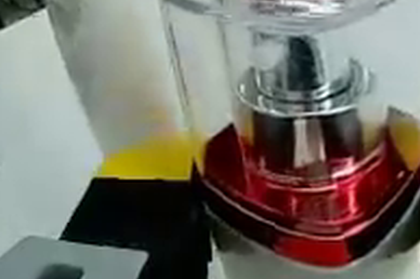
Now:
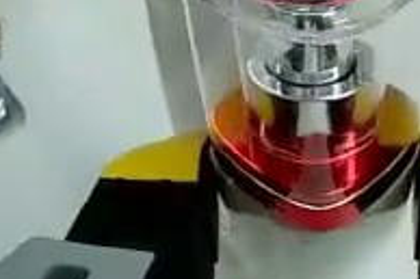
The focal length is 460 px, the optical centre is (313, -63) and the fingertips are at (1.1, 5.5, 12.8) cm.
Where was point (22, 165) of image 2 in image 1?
out of view
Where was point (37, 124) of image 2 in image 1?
[10, 168]
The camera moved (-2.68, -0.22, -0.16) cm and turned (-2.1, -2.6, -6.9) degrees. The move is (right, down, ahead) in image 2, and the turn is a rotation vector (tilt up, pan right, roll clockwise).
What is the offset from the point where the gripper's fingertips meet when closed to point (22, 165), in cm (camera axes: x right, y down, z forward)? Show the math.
Same point in image 1: out of view, so can't triangulate
Depth by eye ~ 19.9 cm
Right of the camera ~ -16.6 cm
Down from the camera ~ 13.0 cm
From the fingertips = (right, down, depth) - fingertips = (-16.6, 13.0, 19.9) - (1.1, 5.5, 12.8) = (-17.7, 7.5, 7.1) cm
Between the fingers? no
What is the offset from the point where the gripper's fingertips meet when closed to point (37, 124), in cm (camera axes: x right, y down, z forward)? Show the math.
Same point in image 1: (10, 168)
Lens distortion: too large to triangulate
Depth by eye ~ 23.1 cm
Right of the camera ~ -17.2 cm
Down from the camera ~ 11.7 cm
From the fingertips = (right, down, depth) - fingertips = (-17.2, 11.7, 23.1) - (1.1, 5.5, 12.8) = (-18.3, 6.2, 10.3) cm
Between the fingers? no
